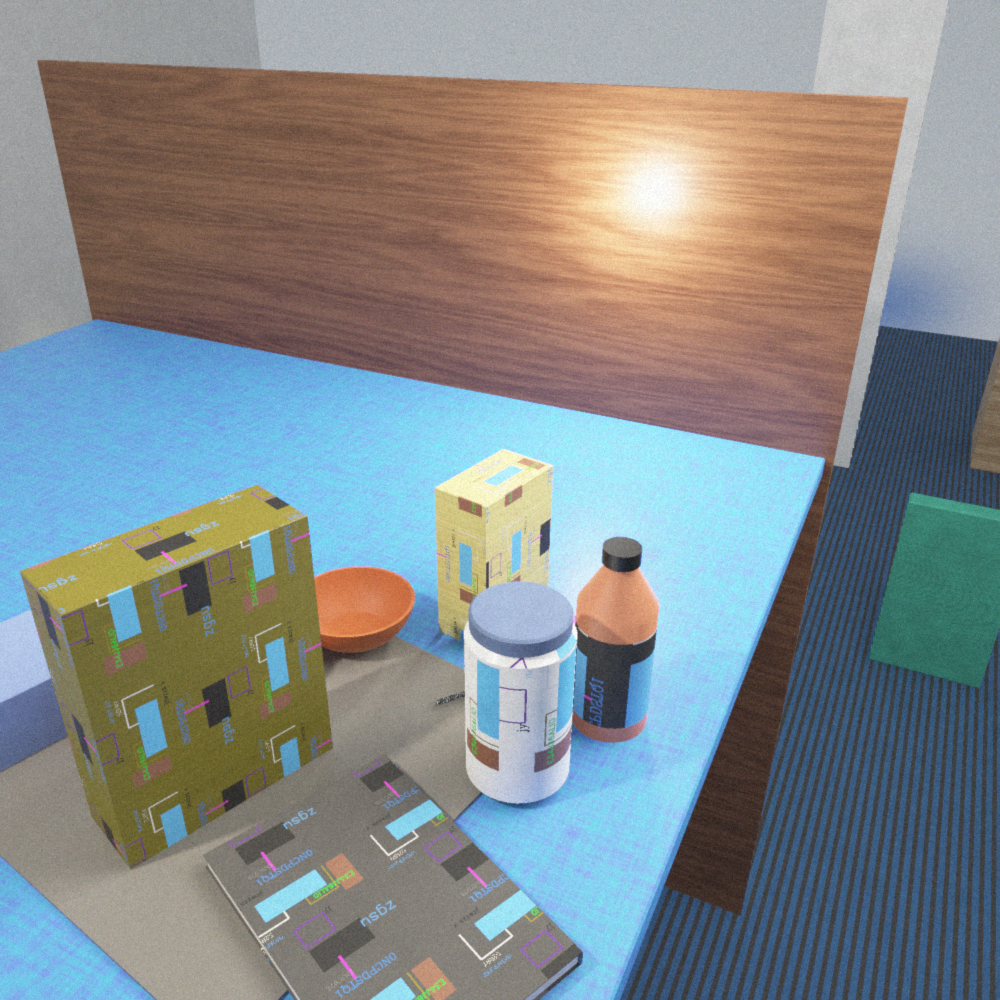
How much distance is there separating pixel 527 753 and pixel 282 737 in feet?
0.606

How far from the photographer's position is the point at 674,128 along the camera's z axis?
1.102m

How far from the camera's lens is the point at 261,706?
65.0cm

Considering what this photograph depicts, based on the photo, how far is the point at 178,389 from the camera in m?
1.394

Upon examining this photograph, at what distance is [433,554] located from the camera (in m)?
0.982

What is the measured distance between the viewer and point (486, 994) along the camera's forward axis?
20.85 inches

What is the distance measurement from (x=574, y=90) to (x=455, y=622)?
2.309 ft

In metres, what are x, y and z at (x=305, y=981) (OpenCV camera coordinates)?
(-0.115, 0.284, 0.536)

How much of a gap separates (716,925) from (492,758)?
1.183 metres

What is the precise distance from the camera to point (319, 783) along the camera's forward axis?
2.260ft

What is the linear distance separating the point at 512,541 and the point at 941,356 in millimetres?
4069

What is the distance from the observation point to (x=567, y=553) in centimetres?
98.6

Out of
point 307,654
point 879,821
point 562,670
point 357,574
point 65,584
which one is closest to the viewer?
point 65,584

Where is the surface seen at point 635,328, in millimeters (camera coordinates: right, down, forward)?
(184, -233, 1235)

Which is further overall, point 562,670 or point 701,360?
point 701,360

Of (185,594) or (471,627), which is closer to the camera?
(185,594)

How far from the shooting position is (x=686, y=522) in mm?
1047
